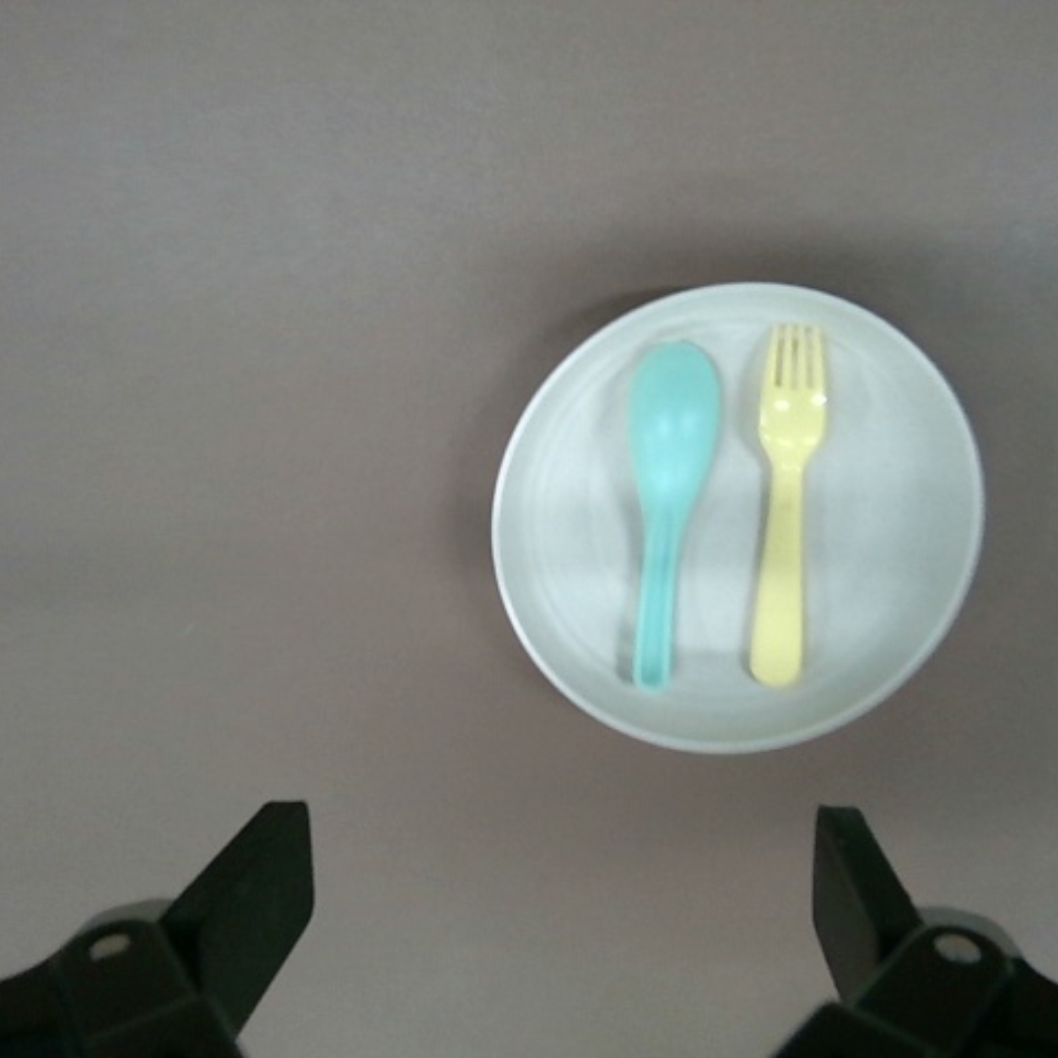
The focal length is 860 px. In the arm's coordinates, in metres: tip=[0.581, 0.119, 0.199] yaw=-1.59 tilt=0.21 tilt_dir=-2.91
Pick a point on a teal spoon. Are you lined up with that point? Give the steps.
Teal spoon: pixel (677, 397)
Spot straight below the gripper: (566, 546)
Error right in the picture ~ 0.045 m
Error up in the picture ~ 0.065 m
Picture right, in the arm's axes = (cos(yaw), sin(yaw)) = (cos(-1.59), sin(-1.59)) = (-0.019, -1.000)
Picture up, in the arm's axes = (-sin(yaw), cos(yaw)) = (1.000, -0.019)
Move = error right * picture right + error up * picture up = 0.045 * (-0.019, -1.000) + 0.065 * (1.000, -0.019) = (0.064, -0.046) m
New position = tip + move = (0.581, 0.119) + (0.064, -0.046) = (0.645, 0.073) m
Length of the move = sqrt(0.064**2 + (-0.046)**2) = 0.079 m
Lined up (within 0.02 m)? 0.079 >= 0.02, so no
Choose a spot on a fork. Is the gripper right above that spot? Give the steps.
Fork: pixel (794, 380)
Spot straight below the gripper: (566, 546)
Error right in the picture ~ 0.092 m
Error up in the picture ~ 0.069 m
Picture right, in the arm's axes = (cos(yaw), sin(yaw)) = (cos(-1.59), sin(-1.59)) = (-0.019, -1.000)
Picture up, in the arm's axes = (-sin(yaw), cos(yaw)) = (1.000, -0.019)
Move = error right * picture right + error up * picture up = 0.092 * (-0.019, -1.000) + 0.069 * (1.000, -0.019) = (0.067, -0.093) m
New position = tip + move = (0.581, 0.119) + (0.067, -0.093) = (0.648, 0.026) m
Length of the move = sqrt(0.067**2 + (-0.093)**2) = 0.115 m
Lined up (within 0.02 m)? 0.115 >= 0.02, so no
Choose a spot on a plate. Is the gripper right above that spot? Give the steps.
Plate: pixel (891, 530)
Spot straight below the gripper: (566, 546)
Error right in the picture ~ 0.139 m
Error up in the picture ~ 0.003 m
Picture right, in the arm's axes = (cos(yaw), sin(yaw)) = (cos(-1.59), sin(-1.59)) = (-0.019, -1.000)
Picture up, in the arm's axes = (-sin(yaw), cos(yaw)) = (1.000, -0.019)
Move = error right * picture right + error up * picture up = 0.139 * (-0.019, -1.000) + 0.003 * (1.000, -0.019) = (0.000, -0.139) m
New position = tip + move = (0.581, 0.119) + (0.000, -0.139) = (0.581, -0.020) m
Length of the move = sqrt(0.000**2 + (-0.139)**2) = 0.139 m
Lined up (within 0.02 m)? 0.139 >= 0.02, so no
